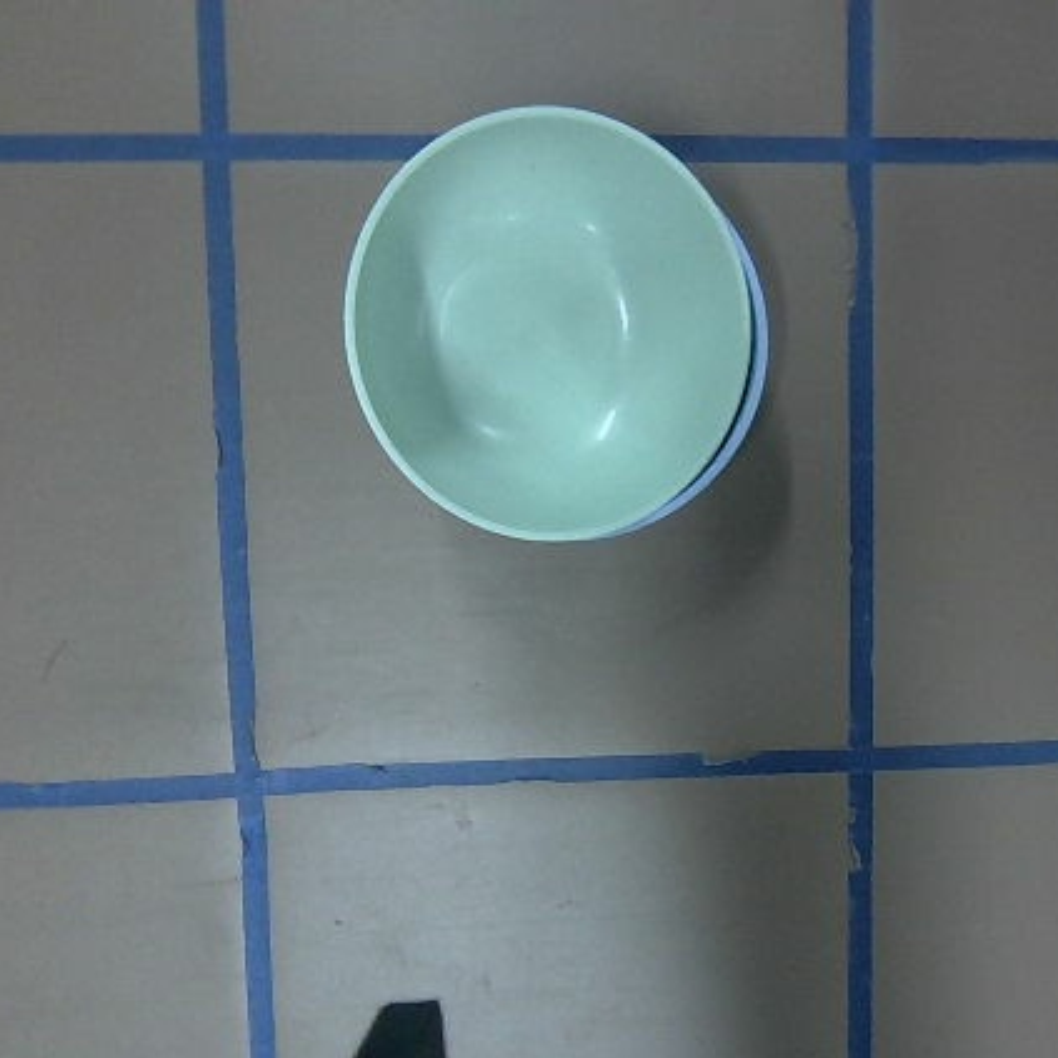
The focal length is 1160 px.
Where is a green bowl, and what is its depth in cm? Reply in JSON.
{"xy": [549, 301], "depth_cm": 43.5}
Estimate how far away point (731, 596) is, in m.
0.463
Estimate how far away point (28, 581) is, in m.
0.442
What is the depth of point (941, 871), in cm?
48.0
